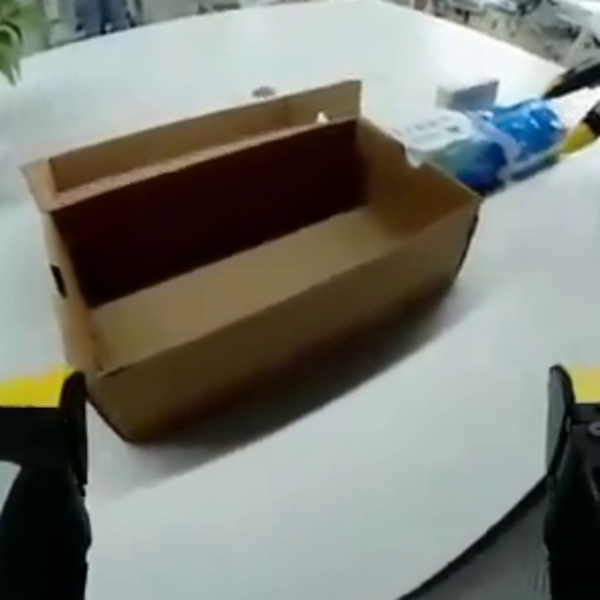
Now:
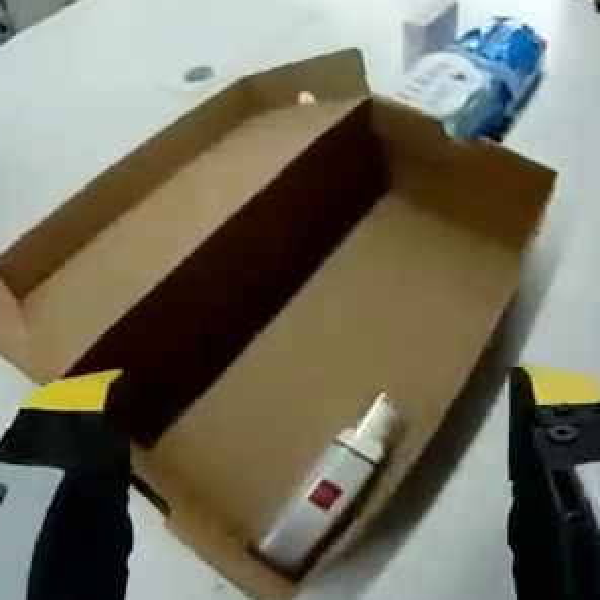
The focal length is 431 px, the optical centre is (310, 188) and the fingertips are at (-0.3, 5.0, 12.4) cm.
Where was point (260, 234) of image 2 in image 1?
[234, 184]
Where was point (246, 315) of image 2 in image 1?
[206, 246]
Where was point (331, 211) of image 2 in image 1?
[306, 200]
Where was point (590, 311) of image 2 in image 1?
[502, 341]
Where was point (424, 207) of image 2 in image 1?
[385, 223]
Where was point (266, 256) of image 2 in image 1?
[235, 205]
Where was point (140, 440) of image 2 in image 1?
[88, 300]
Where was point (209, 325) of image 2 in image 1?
[173, 237]
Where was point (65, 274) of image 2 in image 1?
[94, 184]
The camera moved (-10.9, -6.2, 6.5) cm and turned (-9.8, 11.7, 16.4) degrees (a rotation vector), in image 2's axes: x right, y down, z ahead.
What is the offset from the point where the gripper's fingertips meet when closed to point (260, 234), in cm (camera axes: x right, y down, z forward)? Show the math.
In image 1: (234, 184)
Lens distortion: small
With the camera's turn undone = (234, 184) rotated by (9.8, -11.7, -16.4) degrees = (129, 144)
Disparity in x = 129 − 260 = -131 px
Pixels from centre = 129 − 310 = -181 px
Depth = (focal length × move right − pixels from centre × move ahead) / disparity = (431 × (-10.9) − (-181) × 6.5) / (-131) = (-4697.9 − (-1176.5)) / (-131) = -3521.4 / (-131) = 26.9 cm
Right of the camera = (x − centre x) × depth / focal length = (260 − 310) × 26.9 / 431 = -3.1 cm
Down from the camera = (y − centre y) × depth / focal length = (234 − 188) × 26.9 / 431 = 2.9 cm
Offset = (right, down, depth) − fingertips = (-3.1, 2.9, 26.9) − (-0.3, 5.0, 12.4) = (-2.8, -2.1, 14.5) cm
Is that point where the fingertips would close? no
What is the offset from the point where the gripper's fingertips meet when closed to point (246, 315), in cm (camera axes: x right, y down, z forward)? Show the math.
In image 1: (206, 246)
Lens distortion: small
With the camera's turn undone = (206, 246) rotated by (9.8, -11.7, -16.4) degrees = (122, 216)
Disparity in x = 122 − 246 = -124 px
Pixels from centre = 122 − 310 = -188 px
Depth = (focal length × move right − pixels from centre × move ahead) / disparity = (431 × (-10.9) − (-188) × 6.5) / (-124) = (-4697.9 − (-1222)) / (-124) = -3475.9 / (-124) = 28.0 cm
Right of the camera ≈ -4.4 cm
Down from the camera ≈ 8.6 cm
Offset = (right, down, depth) − fingertips = (-4.4, 8.6, 28.0) − (-0.3, 5.0, 12.4) = (-4.1, 3.6, 15.6) cm
Is that point where the fingertips would close? no
